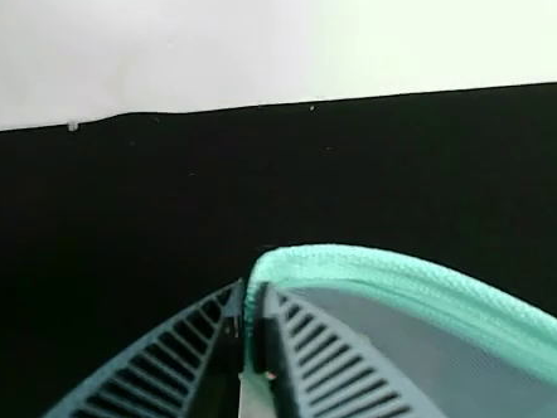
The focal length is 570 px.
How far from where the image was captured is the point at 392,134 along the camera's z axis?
0.924 ft

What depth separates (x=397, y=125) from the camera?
0.928 feet

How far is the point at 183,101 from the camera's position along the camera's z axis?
0.979 feet

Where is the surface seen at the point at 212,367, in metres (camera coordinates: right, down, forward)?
(-0.013, 0.031, 0.112)

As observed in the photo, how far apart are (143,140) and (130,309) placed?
0.09m

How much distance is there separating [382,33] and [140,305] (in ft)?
0.60

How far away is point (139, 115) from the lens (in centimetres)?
30.2

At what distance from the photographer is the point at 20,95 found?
0.32m

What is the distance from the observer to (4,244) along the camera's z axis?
28.9cm

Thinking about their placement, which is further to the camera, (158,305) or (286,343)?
(158,305)

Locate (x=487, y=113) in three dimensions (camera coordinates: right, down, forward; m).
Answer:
(0.103, -0.047, 0.279)

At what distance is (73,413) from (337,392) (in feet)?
0.14

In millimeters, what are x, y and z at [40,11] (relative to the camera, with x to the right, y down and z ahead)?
(-135, -112, 331)

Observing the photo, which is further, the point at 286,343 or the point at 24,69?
the point at 24,69

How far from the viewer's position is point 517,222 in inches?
10.29

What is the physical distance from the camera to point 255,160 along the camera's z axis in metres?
0.29

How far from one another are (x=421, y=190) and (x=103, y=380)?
0.20 metres

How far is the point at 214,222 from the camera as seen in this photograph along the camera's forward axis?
0.914 feet

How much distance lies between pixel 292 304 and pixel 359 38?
0.687 feet

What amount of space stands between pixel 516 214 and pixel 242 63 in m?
0.16

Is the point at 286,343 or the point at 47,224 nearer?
the point at 286,343
